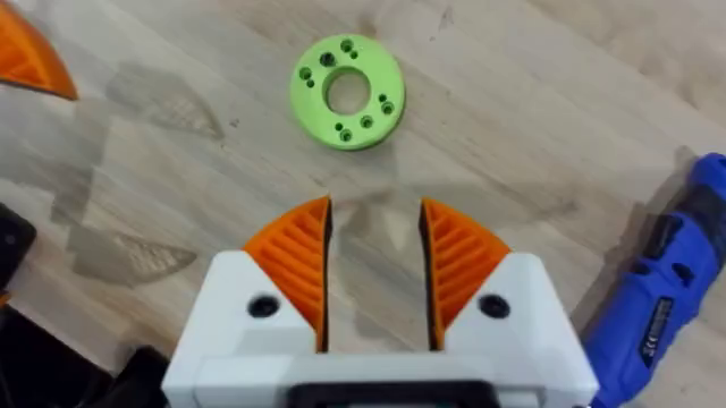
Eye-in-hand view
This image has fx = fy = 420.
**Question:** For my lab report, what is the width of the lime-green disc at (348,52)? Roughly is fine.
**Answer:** 9 cm

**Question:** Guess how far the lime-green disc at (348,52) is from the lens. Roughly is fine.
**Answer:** 32 cm

